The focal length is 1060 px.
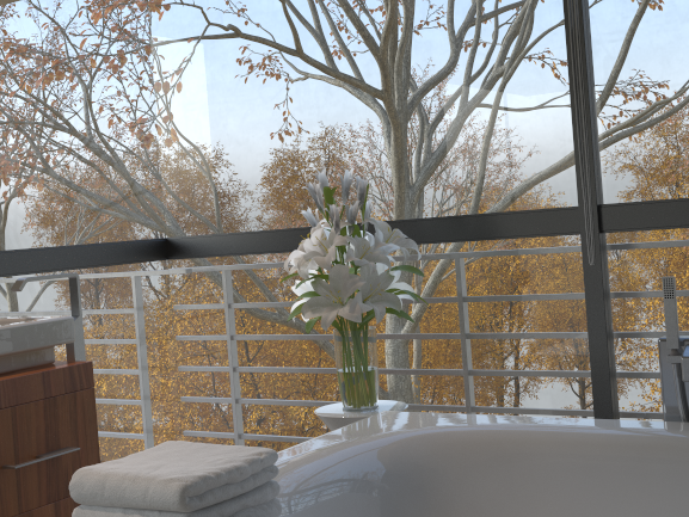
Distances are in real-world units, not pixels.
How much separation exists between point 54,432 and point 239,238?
129 cm

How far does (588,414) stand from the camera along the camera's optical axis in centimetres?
675

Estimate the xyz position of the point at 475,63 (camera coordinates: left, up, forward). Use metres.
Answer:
(-0.71, 1.05, 5.76)

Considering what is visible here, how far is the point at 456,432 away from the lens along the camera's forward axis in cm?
292

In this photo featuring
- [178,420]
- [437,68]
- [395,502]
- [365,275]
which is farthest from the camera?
[178,420]

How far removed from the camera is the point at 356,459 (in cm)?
277

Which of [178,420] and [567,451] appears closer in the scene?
[567,451]

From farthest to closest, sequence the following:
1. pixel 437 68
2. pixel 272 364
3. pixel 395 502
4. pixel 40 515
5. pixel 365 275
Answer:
pixel 272 364 → pixel 437 68 → pixel 365 275 → pixel 40 515 → pixel 395 502

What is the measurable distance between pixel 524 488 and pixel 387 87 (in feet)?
42.8

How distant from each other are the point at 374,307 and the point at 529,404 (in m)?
2.31

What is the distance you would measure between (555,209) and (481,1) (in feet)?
48.1

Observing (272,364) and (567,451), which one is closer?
(567,451)

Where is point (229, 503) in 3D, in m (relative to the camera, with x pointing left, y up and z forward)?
(0.22, -0.48, 2.06)

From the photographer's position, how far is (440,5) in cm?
586

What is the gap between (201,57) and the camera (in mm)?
6936

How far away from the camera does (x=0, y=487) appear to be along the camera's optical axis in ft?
9.89

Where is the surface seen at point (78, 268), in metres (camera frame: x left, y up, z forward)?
(1.02, -0.04, 3.99)

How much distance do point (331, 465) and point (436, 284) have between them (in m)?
14.3

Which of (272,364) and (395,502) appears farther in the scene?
(272,364)

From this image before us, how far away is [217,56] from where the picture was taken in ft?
22.4

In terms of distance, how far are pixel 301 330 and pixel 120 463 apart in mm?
14758

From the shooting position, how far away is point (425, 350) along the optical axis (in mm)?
59208

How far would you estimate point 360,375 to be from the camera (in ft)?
11.2
